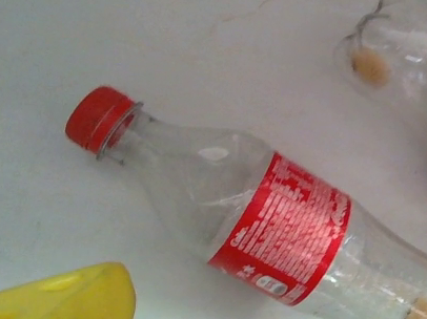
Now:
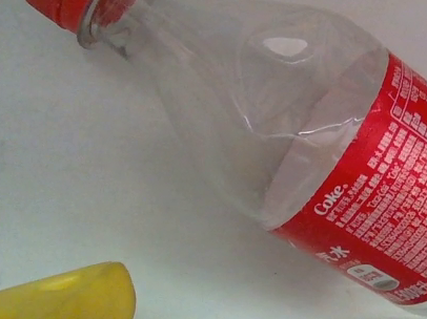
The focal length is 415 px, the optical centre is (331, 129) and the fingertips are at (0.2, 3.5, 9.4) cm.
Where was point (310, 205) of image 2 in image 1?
[228, 240]
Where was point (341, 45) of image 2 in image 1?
[244, 151]
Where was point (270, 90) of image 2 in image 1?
[204, 179]
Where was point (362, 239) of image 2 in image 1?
[259, 259]
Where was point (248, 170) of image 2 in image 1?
[194, 226]
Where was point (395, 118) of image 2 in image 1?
[274, 189]
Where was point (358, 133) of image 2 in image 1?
[252, 199]
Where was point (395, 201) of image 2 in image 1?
[276, 235]
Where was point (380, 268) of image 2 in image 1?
[273, 276]
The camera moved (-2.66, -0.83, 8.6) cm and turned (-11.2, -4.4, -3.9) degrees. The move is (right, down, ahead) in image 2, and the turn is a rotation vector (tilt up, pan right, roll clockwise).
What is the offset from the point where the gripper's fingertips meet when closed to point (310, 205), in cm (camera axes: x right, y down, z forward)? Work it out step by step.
Same point in image 1: (228, 240)
Lens distortion: small
Corrected for the turn = (228, 240) rotated by (11.2, 4.4, 3.9) degrees = (260, 150)
Disparity in y = 150 - 205 = -55 px
Pixels from centre = 150 - 129 = 21 px
Depth = (focal length * move down - pixels from centre * move ahead) / disparity = (415 * (-0.83) - 21 * 8.6) / (-55) = (-344.45 - 180.6) / (-55) = -525.05 / (-55) = 9.5 cm
Right of the camera = (x - centre x) * depth / focal length = (310 - 331) * 9.5 / 415 = -0.5 cm
Down from the camera = (y - centre y) * depth / focal length = (205 - 129) * 9.5 / 415 = 1.7 cm
From the fingertips = (right, down, depth) - fingertips = (-0.5, 1.7, 9.5) - (0.2, 3.5, 9.4) = (-0.7, -1.8, 0.1) cm
Between the fingers? maybe
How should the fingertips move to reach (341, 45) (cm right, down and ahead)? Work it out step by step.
Same point in image 1: (244, 151)
Lens distortion: small
Corrected for the turn = (244, 151) rotated by (11.2, 4.4, 3.9) degrees = (278, 65)
Disparity in x = 278 - 341 = -63 px
Pixels from centre = 278 - 331 = -53 px
Depth = (focal length * move right - pixels from centre * move ahead) / disparity = (415 * (-2.66) - (-53) * 8.6) / (-63) = (-1103.9 - (-455.8)) / (-63) = -648.1 / (-63) = 10.3 cm
Right of the camera = (x - centre x) * depth / focal length = (341 - 331) * 10.3 / 415 = 0.2 cm
Down from the camera = (y - centre y) * depth / focal length = (45 - 129) * 10.3 / 415 = -2.1 cm
From the fingertips = (right, down, depth) - fingertips = (0.2, -2.1, 10.3) - (0.2, 3.5, 9.4) = (0.0, -5.6, 0.9) cm
Between the fingers? no
